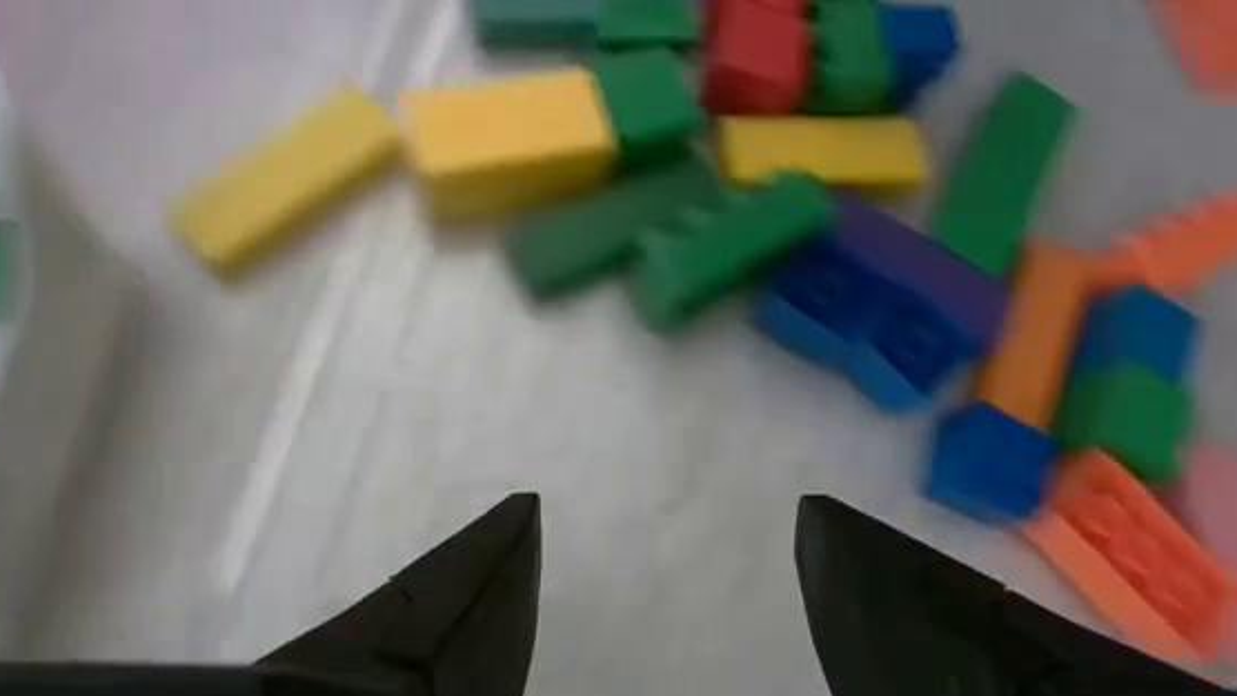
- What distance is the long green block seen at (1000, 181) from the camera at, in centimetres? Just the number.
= 26.7
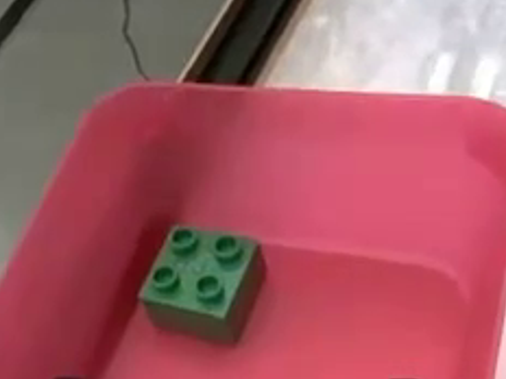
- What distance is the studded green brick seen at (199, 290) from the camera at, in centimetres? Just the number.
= 23.3
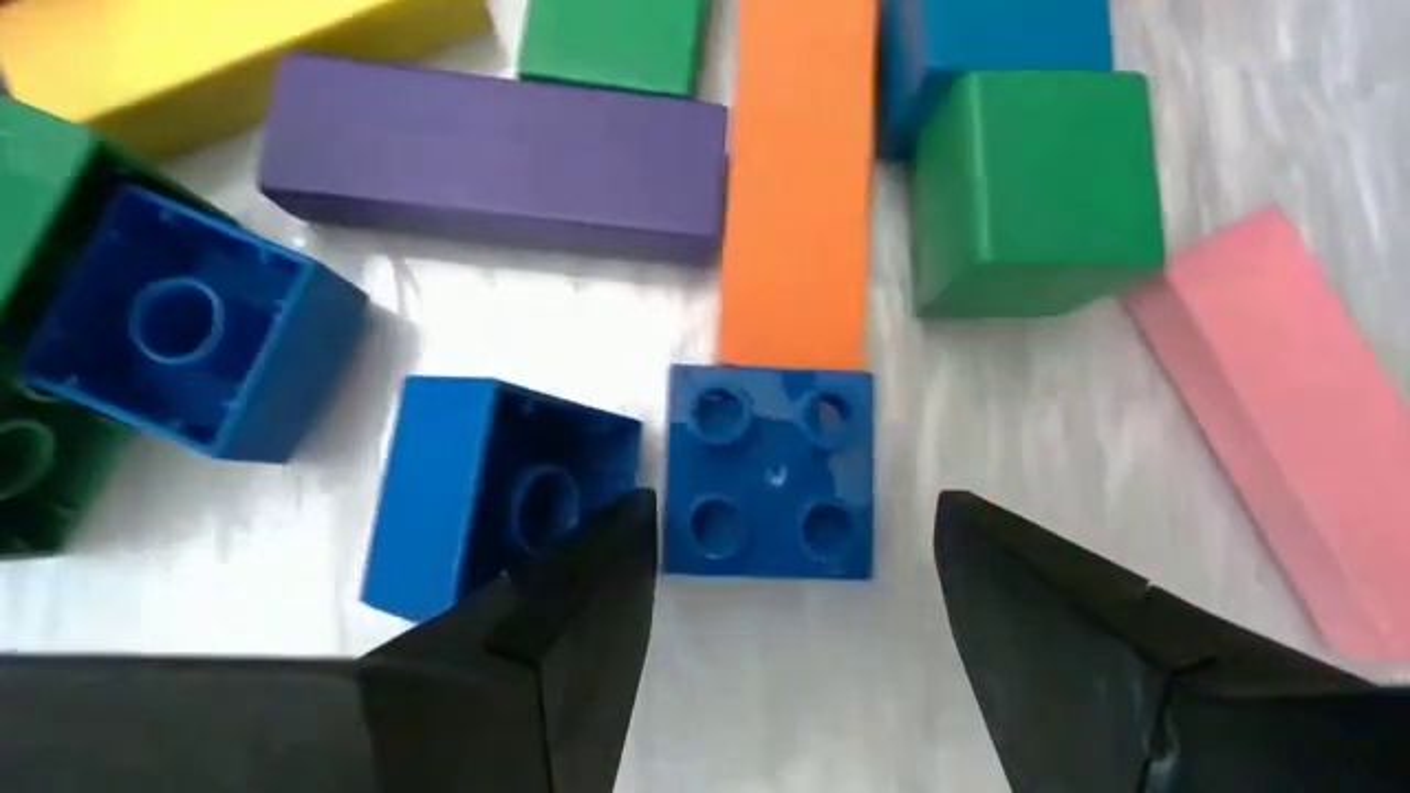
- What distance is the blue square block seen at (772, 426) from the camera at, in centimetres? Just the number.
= 11.0
